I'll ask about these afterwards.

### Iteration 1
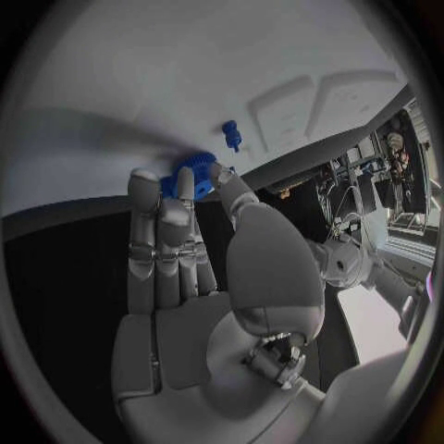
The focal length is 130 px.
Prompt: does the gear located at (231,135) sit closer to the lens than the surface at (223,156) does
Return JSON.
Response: {"result": true}


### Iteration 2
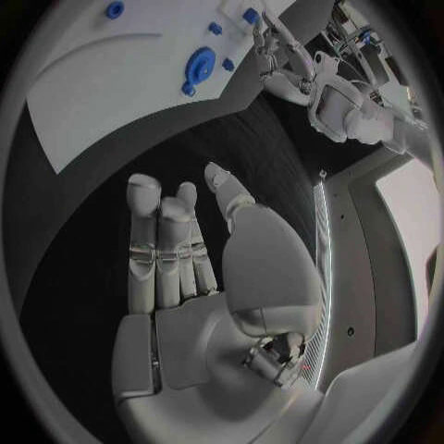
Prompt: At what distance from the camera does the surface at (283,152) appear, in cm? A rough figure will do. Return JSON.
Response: {"result_cm": 166}


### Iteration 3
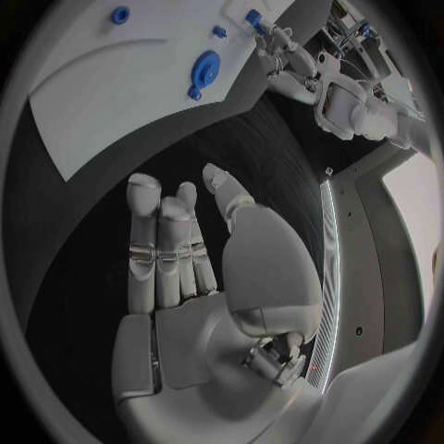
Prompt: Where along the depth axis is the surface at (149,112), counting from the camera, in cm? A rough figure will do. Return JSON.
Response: {"result_cm": 15}

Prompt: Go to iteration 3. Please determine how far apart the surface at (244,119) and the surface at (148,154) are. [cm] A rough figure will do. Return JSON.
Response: {"result_cm": 127}

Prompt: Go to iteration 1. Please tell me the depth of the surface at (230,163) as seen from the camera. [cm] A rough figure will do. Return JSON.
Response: {"result_cm": 18}

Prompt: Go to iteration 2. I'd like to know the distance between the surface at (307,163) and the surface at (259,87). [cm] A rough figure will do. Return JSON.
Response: {"result_cm": 269}

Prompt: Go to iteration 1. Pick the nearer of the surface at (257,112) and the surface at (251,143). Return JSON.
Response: {"result": "surface at (257,112)"}

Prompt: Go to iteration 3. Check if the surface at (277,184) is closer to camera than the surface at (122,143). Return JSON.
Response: {"result": false}

